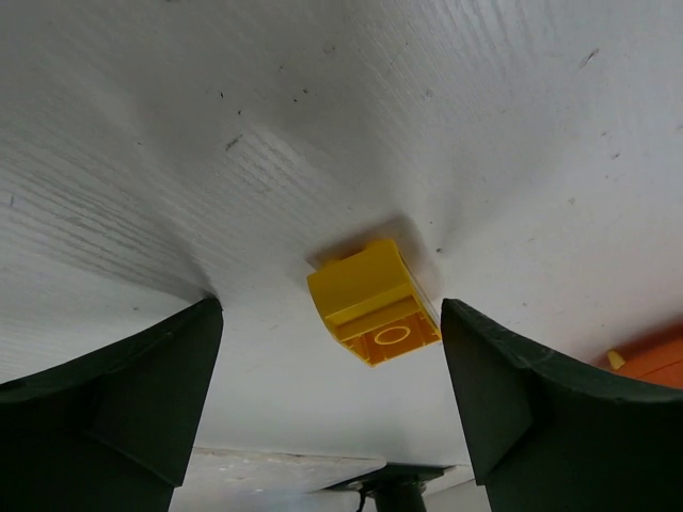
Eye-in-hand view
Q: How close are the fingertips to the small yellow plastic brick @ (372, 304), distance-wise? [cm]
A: About 2.1 cm.
